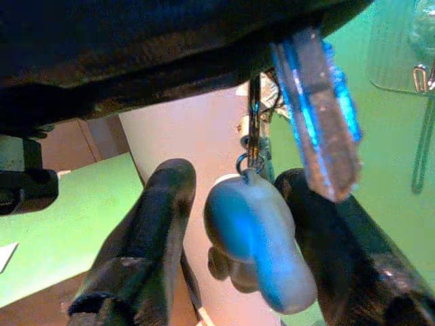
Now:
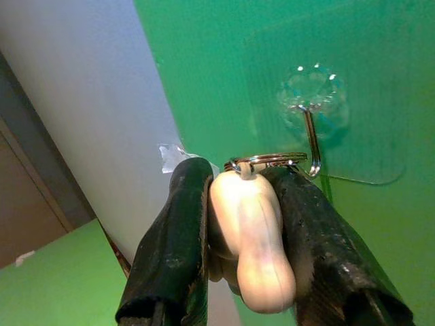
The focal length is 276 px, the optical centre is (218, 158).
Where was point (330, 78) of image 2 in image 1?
out of view
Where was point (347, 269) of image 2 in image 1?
on the gripper
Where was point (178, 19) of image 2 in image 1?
out of view
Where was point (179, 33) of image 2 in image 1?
out of view
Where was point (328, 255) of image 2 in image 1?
on the gripper
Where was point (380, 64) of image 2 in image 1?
out of view
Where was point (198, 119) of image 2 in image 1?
hidden
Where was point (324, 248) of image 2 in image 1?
on the gripper
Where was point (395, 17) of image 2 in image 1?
out of view
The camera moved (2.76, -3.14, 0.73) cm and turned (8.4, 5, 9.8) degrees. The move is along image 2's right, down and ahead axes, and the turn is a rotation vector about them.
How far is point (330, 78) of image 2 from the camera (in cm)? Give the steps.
Match in image 1: out of view, so can't triangulate
Estimated depth ~ 8.6 cm
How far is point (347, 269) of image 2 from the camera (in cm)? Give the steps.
Match in image 1: it moves with the camera, so can't triangulate
Estimated depth ~ 5.7 cm
